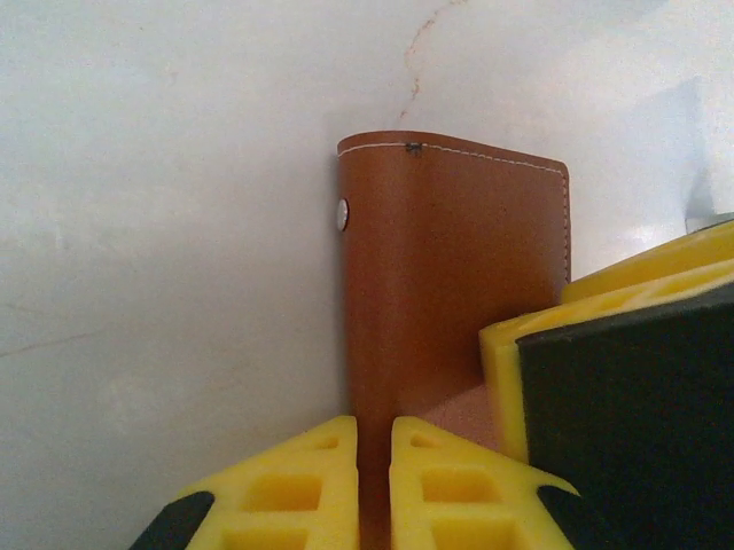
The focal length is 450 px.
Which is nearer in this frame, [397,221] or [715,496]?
[715,496]

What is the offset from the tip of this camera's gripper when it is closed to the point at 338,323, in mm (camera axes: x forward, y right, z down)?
(4, -8, -24)

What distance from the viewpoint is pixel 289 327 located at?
91 mm

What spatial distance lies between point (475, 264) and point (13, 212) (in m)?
0.09

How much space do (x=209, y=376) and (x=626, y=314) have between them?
0.07m

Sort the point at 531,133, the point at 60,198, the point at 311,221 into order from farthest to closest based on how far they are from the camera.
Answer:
1. the point at 531,133
2. the point at 311,221
3. the point at 60,198

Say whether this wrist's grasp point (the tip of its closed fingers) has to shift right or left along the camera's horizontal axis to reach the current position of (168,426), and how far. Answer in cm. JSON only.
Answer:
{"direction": "left", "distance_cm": 3.6}

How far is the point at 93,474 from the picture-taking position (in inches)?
2.76

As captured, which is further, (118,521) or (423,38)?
(423,38)

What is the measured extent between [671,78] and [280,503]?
0.821ft

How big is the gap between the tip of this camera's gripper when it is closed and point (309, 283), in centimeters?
3.6

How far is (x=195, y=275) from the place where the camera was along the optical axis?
81 mm

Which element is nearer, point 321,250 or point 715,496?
point 715,496

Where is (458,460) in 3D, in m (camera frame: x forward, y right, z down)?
(0.071, 0.014, 0.030)

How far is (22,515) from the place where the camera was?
0.07 m

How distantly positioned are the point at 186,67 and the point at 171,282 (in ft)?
0.13

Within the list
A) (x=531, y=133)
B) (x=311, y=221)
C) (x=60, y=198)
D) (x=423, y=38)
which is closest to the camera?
(x=60, y=198)

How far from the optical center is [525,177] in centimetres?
11.3

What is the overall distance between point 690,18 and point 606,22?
0.324 feet

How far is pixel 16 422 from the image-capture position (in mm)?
65

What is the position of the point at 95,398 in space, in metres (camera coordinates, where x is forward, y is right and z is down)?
(0.071, -0.043, 0.020)

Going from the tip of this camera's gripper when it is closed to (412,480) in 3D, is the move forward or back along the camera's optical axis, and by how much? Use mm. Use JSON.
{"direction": "back", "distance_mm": 28}

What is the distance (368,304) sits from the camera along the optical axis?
89 millimetres

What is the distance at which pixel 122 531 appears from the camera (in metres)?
0.07

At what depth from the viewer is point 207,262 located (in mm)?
83

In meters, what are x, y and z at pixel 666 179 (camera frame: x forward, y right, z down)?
(0.201, 0.135, -0.043)

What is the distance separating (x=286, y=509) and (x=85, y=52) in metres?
0.08
